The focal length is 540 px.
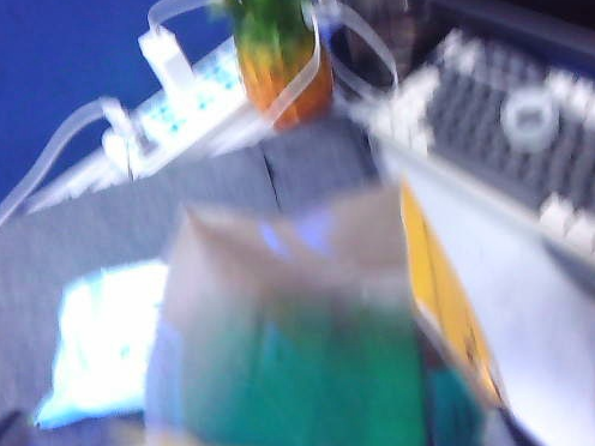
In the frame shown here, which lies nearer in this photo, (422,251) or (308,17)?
(422,251)

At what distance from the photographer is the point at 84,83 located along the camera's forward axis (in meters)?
0.631

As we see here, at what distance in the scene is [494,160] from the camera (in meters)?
0.479

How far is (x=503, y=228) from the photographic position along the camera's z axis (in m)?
0.484

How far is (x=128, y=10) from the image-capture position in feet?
1.993

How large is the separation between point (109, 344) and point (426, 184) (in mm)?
323

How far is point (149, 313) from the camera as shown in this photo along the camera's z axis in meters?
0.460

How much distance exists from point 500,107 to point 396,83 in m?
0.129

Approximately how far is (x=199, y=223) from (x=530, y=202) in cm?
31.5

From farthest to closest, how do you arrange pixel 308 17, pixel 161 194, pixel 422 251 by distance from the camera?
pixel 161 194, pixel 308 17, pixel 422 251

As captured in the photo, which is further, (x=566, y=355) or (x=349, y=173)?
(x=349, y=173)

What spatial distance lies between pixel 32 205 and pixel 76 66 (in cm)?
18.4

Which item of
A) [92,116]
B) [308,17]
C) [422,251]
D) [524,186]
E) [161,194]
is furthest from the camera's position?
[92,116]

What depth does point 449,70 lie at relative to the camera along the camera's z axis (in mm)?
548

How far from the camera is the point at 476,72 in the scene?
1.741ft

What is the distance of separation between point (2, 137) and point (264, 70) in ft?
1.008

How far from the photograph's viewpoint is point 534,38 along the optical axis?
369mm

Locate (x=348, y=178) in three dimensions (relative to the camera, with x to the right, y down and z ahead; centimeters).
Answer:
(5.0, -4.4, 53.4)

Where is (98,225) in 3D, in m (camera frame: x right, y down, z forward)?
(-0.214, 0.003, 0.596)

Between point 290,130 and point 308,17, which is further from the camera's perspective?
point 290,130

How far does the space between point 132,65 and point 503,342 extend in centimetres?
50.6

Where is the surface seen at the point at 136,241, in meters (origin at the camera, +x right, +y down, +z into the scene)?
(-0.166, 0.019, 0.567)

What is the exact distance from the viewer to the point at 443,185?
1.736ft
